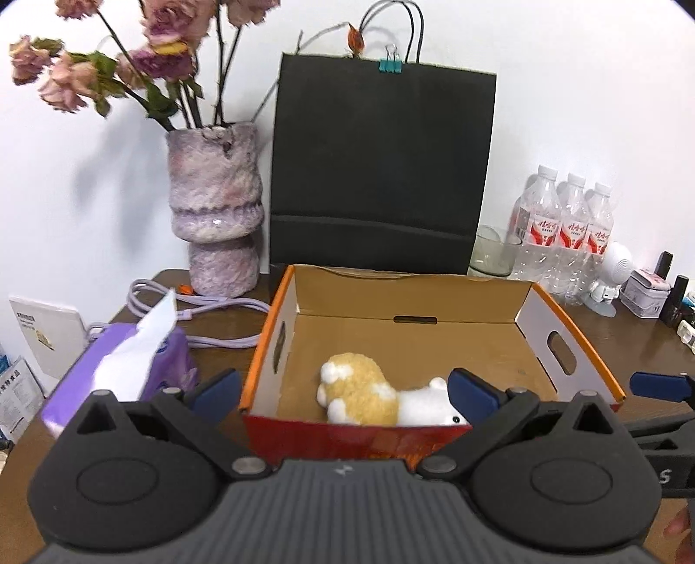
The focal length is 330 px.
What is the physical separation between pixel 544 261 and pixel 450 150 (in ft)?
0.86

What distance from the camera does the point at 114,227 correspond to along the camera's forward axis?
51.2cm

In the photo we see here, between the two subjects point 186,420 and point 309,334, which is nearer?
point 186,420

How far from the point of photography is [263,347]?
0.25 m

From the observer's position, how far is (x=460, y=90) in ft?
0.97

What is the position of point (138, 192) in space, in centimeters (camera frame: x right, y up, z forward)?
(-37.2, 17.9, 47.9)

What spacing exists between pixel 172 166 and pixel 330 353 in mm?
302

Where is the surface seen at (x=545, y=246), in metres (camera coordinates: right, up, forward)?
(0.313, 0.070, 0.435)

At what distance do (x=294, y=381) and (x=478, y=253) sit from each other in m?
0.32

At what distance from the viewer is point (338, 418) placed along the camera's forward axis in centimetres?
21.7

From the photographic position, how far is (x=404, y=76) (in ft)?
1.01

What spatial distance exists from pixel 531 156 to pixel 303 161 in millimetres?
358

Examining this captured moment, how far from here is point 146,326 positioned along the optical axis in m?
0.24

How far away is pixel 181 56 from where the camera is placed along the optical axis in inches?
8.61

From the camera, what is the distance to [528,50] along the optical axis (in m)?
0.33

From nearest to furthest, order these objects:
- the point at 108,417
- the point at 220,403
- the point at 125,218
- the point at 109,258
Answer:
the point at 108,417, the point at 220,403, the point at 125,218, the point at 109,258

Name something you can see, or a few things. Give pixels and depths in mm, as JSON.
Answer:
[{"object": "purple tissue pack", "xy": [130, 364], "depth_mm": 193}, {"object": "tan plush toy", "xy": [361, 390], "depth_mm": 236}, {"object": "cardboard box", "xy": [578, 342], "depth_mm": 288}, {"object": "black paper bag", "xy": [382, 165], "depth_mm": 351}, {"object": "white plush toy", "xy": [430, 404], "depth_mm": 237}]

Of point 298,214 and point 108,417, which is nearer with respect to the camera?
point 108,417
